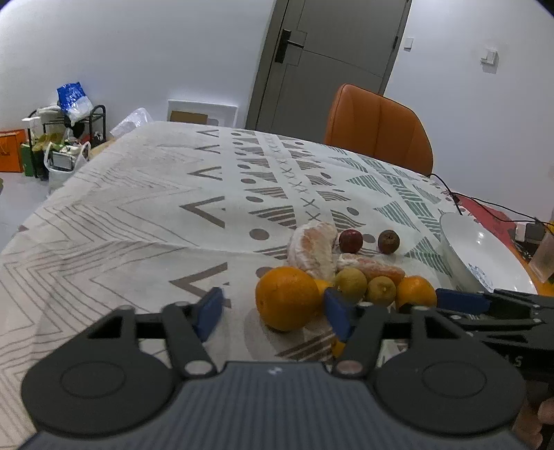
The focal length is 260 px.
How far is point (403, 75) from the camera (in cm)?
131.8
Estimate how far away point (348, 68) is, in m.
1.431
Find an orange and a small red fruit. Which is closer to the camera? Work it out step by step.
Orange: at (287, 294), depth ≈ 14.7 cm
Small red fruit: at (350, 239), depth ≈ 24.0 cm
Comparison: 14.7 < 24.0
Answer: orange
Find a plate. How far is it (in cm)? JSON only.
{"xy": [481, 263], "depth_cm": 29.6}
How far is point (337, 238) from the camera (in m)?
0.260
